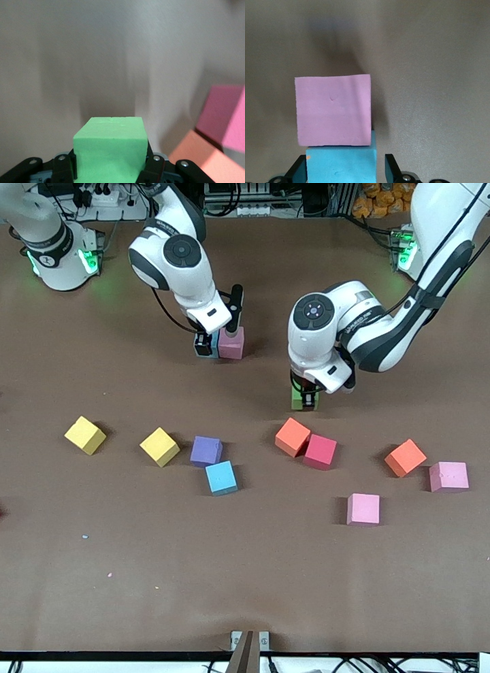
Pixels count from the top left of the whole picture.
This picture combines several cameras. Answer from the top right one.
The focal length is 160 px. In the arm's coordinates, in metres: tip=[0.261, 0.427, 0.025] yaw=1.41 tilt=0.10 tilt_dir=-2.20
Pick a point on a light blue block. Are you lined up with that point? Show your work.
Light blue block: pixel (342, 175)
Spot straight below the gripper: (346, 158)
Gap right in the picture ≈ 0.000 m
Gap up in the picture ≈ -0.001 m
Picture right, in the arm's axes = (cos(yaw), sin(yaw)) = (cos(1.41), sin(1.41)) = (0.160, 0.987)
Picture up, in the arm's axes = (-sin(yaw), cos(yaw)) = (-0.987, 0.160)
Move = gap right × picture right + gap up × picture up = 0.000 × (0.160, 0.987) + (-0.001) × (-0.987, 0.160) = (0.001, 0.000) m
Target = tip + move = (0.261, 0.427) + (0.001, 0.000) = (0.262, 0.427) m
Distance to move = √(0.001² + 0.000²) = 0.001 m
Lined up (within 0.02 m)? 0.001 < 0.02, so yes
